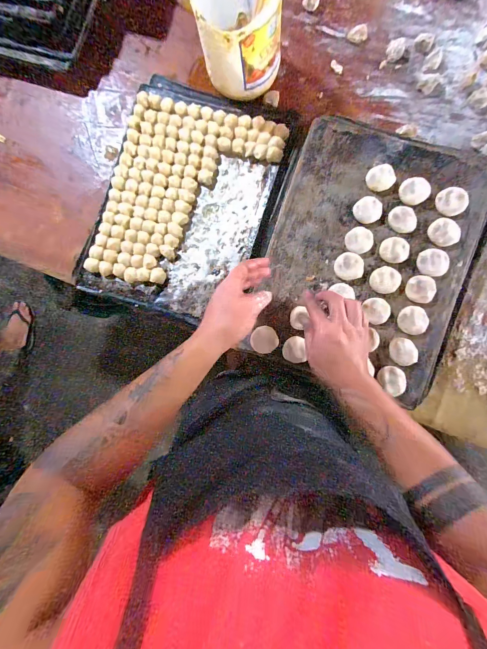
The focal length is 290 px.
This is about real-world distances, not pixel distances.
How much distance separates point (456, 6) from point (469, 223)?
445 millimetres

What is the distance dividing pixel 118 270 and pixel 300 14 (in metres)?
0.641

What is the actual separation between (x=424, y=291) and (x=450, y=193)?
17.3 cm

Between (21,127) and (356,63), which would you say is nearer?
(356,63)

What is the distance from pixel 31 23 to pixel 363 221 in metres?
0.755

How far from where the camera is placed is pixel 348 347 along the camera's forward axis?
43.9cm

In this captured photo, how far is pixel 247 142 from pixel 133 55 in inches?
13.09

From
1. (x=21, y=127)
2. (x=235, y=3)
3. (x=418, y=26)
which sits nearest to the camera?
(x=235, y=3)

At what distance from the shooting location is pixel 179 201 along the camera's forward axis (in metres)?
0.564

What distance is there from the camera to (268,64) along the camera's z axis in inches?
18.63

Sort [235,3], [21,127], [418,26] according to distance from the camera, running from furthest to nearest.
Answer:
[21,127] → [418,26] → [235,3]

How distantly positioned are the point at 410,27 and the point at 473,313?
569mm

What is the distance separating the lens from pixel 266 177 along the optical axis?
54.4 centimetres

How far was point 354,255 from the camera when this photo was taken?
1.612 feet

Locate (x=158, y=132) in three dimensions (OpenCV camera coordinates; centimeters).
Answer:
(-17.0, -39.0, 54.1)

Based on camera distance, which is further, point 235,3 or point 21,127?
point 21,127

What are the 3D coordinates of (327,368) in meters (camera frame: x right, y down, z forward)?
(0.126, 0.062, 0.439)

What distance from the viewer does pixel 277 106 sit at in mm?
536

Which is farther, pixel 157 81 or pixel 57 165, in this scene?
pixel 57 165

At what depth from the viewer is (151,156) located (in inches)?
21.59

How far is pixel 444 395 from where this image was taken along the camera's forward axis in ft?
1.813

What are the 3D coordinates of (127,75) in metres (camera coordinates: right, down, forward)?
(-0.248, -0.537, 0.566)

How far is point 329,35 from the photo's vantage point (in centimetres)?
52.5
